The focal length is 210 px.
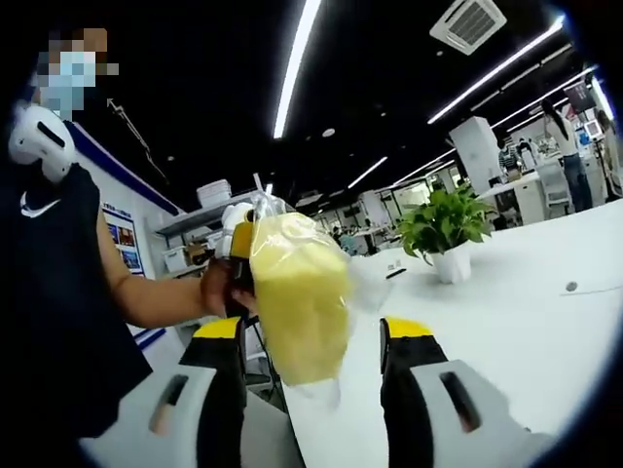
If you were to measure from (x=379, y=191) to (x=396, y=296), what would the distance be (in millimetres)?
5720

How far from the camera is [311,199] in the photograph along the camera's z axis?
617.1cm

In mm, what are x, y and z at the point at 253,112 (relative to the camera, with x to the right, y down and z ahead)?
(-766, -1513, 2258)

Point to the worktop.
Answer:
(506,292)

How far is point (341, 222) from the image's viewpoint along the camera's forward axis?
20.673 feet

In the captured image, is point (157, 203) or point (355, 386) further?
point (157, 203)

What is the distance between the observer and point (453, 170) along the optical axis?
15.758 feet

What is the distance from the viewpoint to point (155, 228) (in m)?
1.896

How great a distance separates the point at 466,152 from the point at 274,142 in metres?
4.938

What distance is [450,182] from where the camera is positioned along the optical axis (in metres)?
4.893

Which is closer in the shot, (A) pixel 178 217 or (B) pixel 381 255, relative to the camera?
(B) pixel 381 255

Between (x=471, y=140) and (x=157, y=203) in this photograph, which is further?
(x=471, y=140)

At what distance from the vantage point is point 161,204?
244.2 cm

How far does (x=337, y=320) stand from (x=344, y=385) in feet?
1.359

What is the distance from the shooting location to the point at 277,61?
1564 millimetres

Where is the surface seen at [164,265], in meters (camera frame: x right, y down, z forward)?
(-1.859, 0.444, 2.041)

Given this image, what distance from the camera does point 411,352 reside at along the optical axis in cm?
7.1

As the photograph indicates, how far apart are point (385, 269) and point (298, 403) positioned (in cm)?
95.8

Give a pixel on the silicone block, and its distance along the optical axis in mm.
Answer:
[300,302], 69 mm
